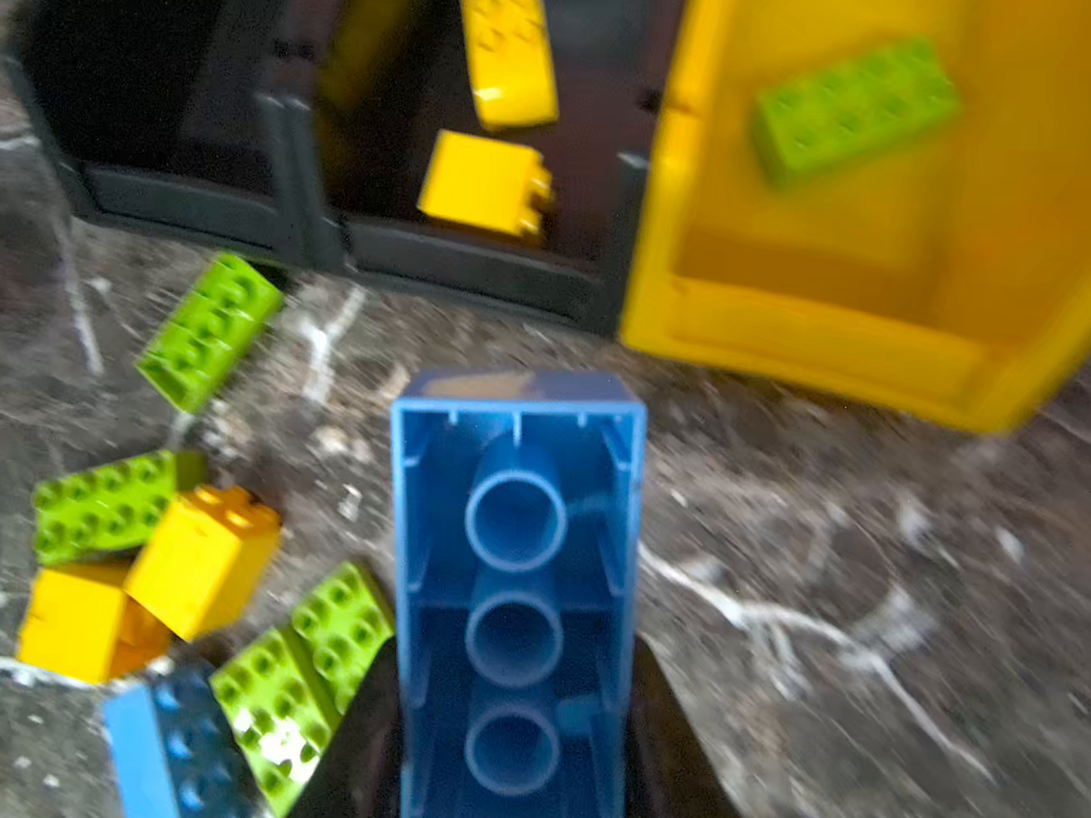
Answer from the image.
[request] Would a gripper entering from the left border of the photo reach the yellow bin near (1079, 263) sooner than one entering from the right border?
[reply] no
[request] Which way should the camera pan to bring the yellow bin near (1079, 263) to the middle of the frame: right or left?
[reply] right
